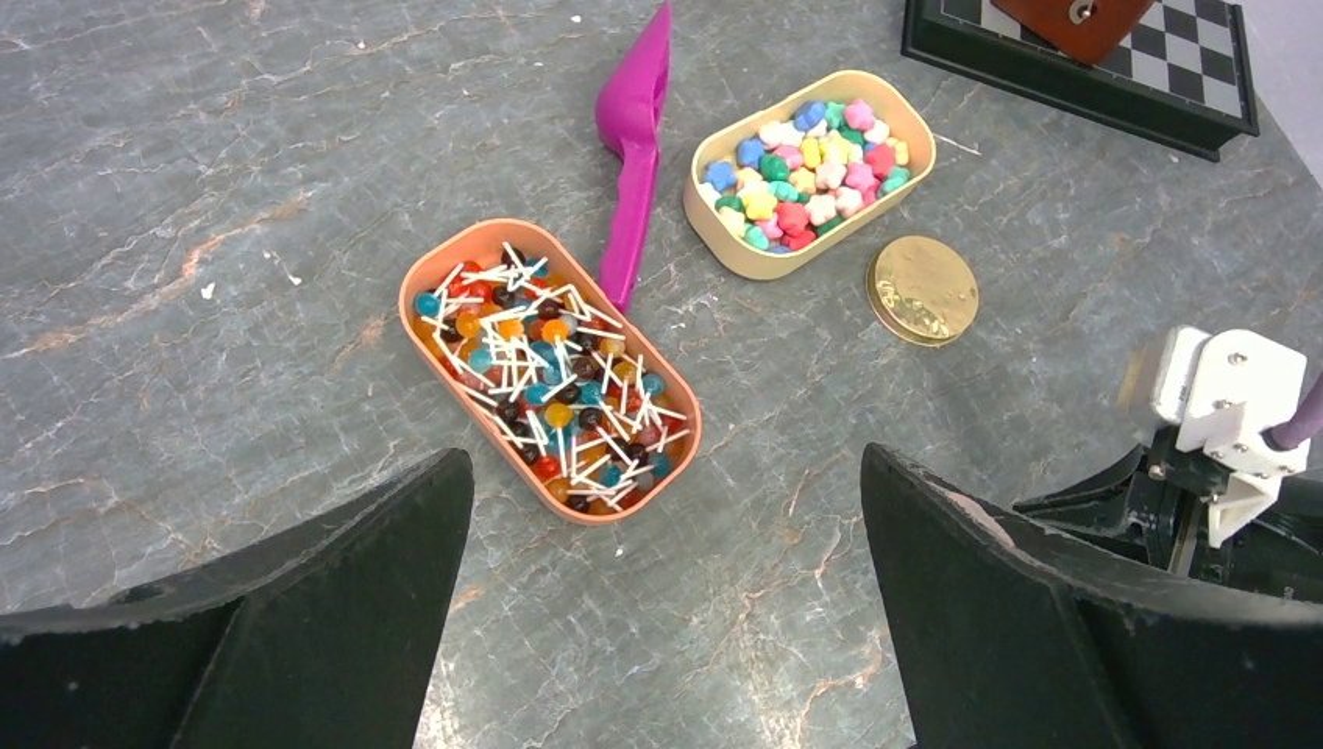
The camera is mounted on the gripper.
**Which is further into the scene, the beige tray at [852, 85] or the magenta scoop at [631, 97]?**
The beige tray.

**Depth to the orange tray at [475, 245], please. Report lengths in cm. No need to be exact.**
41 cm.

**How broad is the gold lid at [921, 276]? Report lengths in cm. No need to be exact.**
8 cm.

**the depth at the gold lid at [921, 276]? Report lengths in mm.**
485 mm.

